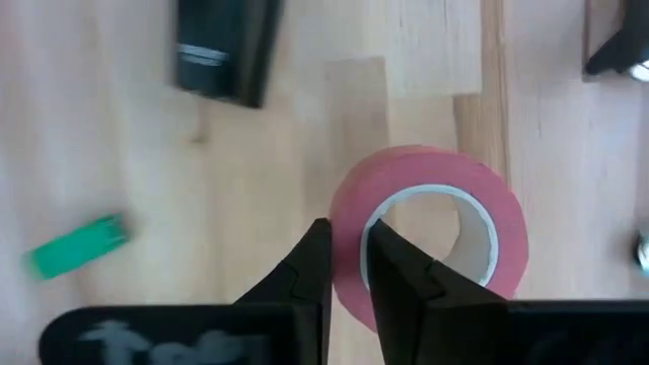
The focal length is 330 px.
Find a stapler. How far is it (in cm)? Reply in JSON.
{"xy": [227, 46], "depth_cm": 12.5}
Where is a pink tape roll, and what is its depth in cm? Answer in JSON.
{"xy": [431, 238], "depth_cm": 16.6}
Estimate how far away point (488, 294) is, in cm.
6.4
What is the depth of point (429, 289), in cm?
6.5
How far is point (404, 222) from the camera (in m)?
0.17
